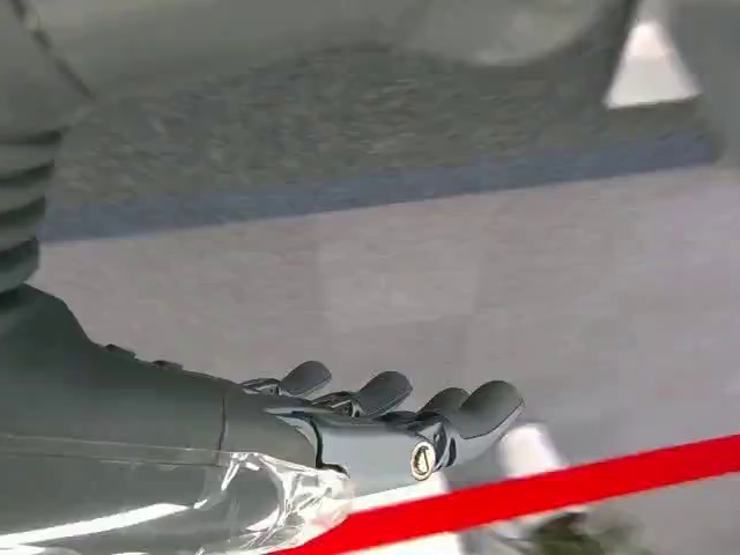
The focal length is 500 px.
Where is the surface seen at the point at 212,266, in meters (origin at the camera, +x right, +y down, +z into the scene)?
(-0.413, -0.029, 1.307)

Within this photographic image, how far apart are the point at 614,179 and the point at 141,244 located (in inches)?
50.06

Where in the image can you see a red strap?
[619, 474]

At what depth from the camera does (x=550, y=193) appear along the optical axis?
1382 millimetres

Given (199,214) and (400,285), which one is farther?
(400,285)

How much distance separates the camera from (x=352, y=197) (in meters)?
1.252

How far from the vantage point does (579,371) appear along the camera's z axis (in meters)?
2.058

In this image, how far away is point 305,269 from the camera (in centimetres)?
137.5

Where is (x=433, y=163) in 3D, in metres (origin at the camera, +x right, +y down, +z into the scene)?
(0.154, -0.281, 1.236)

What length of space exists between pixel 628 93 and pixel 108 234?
1.285 meters

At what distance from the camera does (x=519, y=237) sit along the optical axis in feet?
4.818

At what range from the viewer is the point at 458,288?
155.9 centimetres

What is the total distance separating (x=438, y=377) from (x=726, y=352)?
54.29 inches

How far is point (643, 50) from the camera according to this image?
110.9cm

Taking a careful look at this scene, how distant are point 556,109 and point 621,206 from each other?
438mm

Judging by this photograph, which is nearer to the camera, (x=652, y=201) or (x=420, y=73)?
(x=420, y=73)

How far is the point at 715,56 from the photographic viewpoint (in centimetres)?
91.4

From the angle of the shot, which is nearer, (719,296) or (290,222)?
(290,222)
